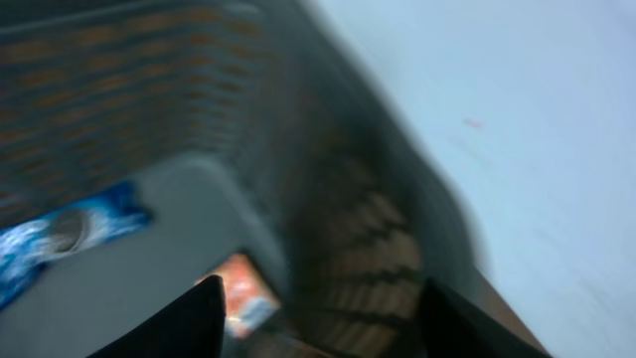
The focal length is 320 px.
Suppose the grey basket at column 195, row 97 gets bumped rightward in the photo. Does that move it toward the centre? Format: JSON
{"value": "yes"}
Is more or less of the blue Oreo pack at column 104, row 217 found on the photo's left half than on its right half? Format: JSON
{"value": "more"}
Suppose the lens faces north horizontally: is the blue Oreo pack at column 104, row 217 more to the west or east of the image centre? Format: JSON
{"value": "west"}
